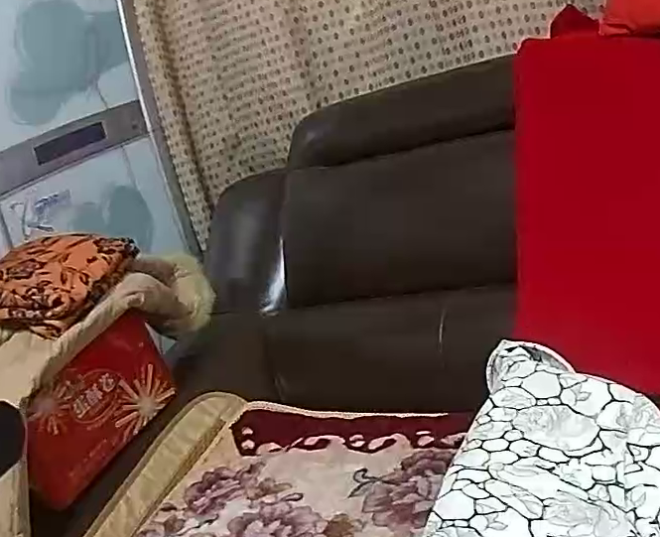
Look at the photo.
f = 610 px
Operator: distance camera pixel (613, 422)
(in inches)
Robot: about 18 in
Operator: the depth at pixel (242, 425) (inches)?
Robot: about 36 in
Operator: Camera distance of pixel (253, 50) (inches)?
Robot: about 46 in
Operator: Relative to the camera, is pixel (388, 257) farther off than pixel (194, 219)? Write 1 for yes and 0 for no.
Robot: 0
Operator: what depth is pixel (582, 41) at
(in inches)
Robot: about 32 in
